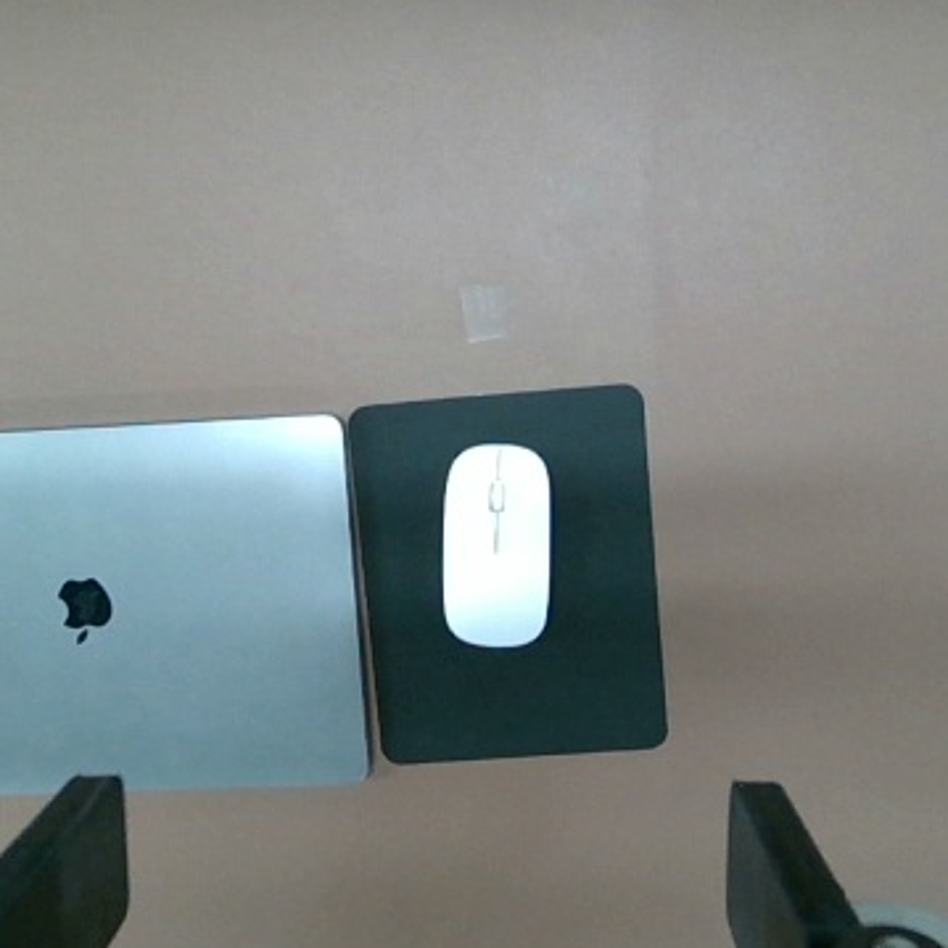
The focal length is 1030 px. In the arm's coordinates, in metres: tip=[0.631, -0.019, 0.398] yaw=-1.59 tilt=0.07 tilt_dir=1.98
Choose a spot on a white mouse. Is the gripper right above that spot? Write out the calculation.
White mouse: at (500, 484)
Going straight down, the gripper lands at: (523, 444)
Gap right in the image ≈ -0.013 m
Gap up in the image ≈ -0.021 m
Image right, in the arm's axes = (cos(yaw), sin(yaw)) = (cos(-1.59), sin(-1.59)) = (-0.019, -1.000)
Image up, in the arm's axes = (-sin(yaw), cos(yaw)) = (1.000, -0.019)
Move = gap right · image right + gap up · image up = -0.013 · (-0.019, -1.000) + (-0.021) · (1.000, -0.019) = (-0.021, 0.013) m
New position = tip + move = (0.631, -0.019) + (-0.021, 0.013) = (0.610, -0.006) m
Distance to move = √((-0.021)² + 0.013²) = 0.025 m
Lined up (within 0.02 m)? 0.025 ≥ 0.02, so no
